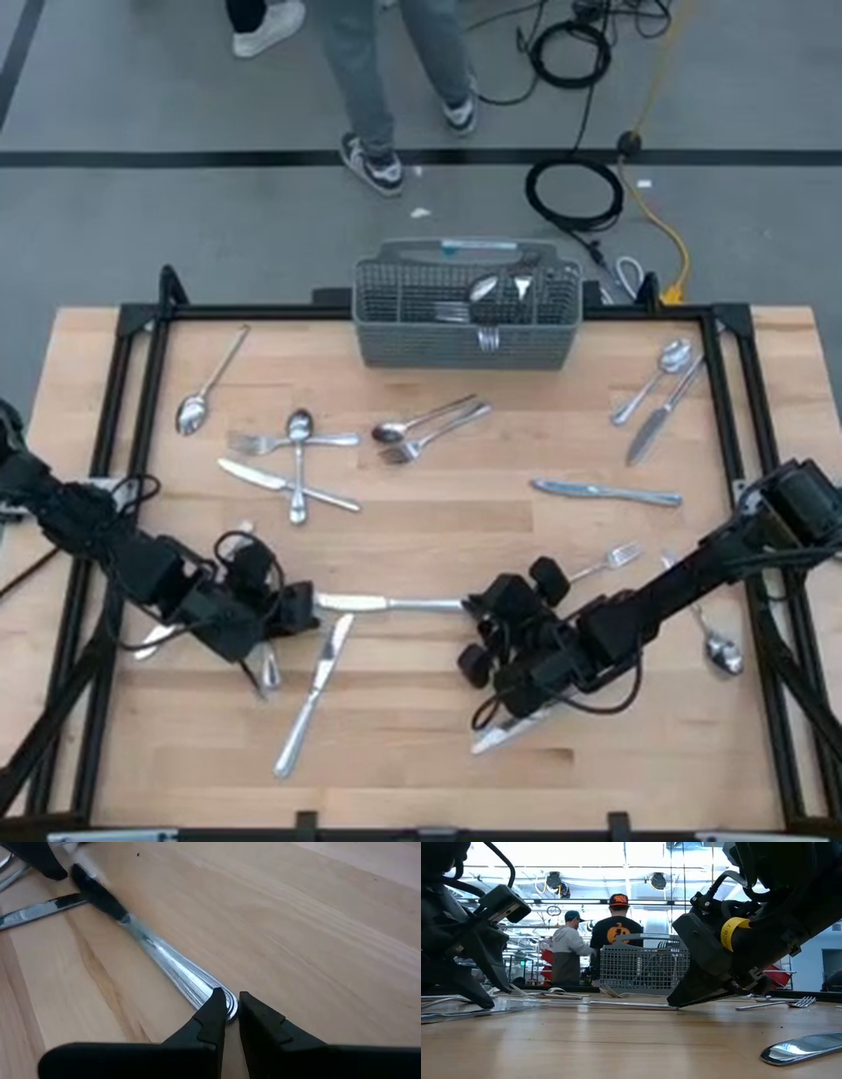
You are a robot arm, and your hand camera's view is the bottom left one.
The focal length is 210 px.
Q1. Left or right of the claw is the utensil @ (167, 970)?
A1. left

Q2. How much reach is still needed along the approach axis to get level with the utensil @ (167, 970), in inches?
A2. 0.4 in

